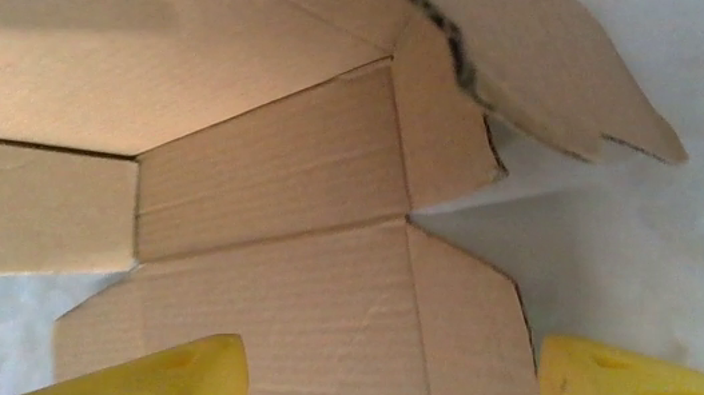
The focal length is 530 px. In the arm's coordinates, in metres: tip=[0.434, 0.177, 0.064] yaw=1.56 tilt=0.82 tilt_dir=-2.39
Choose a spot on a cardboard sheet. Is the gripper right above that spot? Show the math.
Cardboard sheet: pixel (44, 211)
Spot straight below the gripper: (511, 317)
Error right in the image ≈ -0.174 m
Error up in the image ≈ 0.028 m
Image right, in the arm's axes = (cos(yaw), sin(yaw)) = (cos(1.56), sin(1.56)) = (0.011, 1.000)
Image up, in the arm's axes = (-sin(yaw), cos(yaw)) = (-1.000, 0.011)
Move = error right × image right + error up × image up = -0.174 × (0.011, 1.000) + 0.028 × (-1.000, 0.011) = (-0.030, -0.174) m
New position = tip + move = (0.434, 0.177) + (-0.030, -0.174) = (0.404, 0.003) m
Distance to move = √((-0.030)² + (-0.174)²) = 0.177 m
Lined up (within 0.02 m)? 0.177 ≥ 0.02, so no
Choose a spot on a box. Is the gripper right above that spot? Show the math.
Box: pixel (225, 124)
Spot straight below the gripper: (511, 317)
Error right in the image ≈ -0.115 m
Error up in the image ≈ 0.062 m
Image right, in the arm's axes = (cos(yaw), sin(yaw)) = (cos(1.56), sin(1.56)) = (0.011, 1.000)
Image up, in the arm's axes = (-sin(yaw), cos(yaw)) = (-1.000, 0.011)
Move = error right × image right + error up × image up = -0.115 × (0.011, 1.000) + 0.062 × (-1.000, 0.011) = (-0.063, -0.114) m
New position = tip + move = (0.434, 0.177) + (-0.063, -0.114) = (0.371, 0.063) m
Distance to move = √((-0.063)² + (-0.114)²) = 0.130 m
Lined up (within 0.02 m)? 0.130 ≥ 0.02, so no
